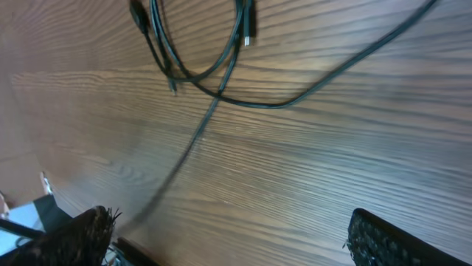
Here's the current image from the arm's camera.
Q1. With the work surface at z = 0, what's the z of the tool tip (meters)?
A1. ~0.128 metres

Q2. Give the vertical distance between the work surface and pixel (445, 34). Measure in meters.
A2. ~0.000 metres

